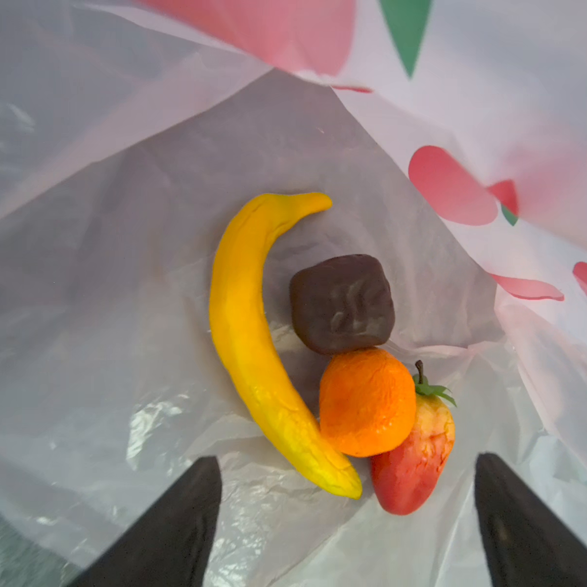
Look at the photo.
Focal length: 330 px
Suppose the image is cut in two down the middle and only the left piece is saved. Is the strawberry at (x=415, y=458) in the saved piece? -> no
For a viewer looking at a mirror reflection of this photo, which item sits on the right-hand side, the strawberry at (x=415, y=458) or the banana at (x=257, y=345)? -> the banana
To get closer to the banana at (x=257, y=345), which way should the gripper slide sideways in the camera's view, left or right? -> left
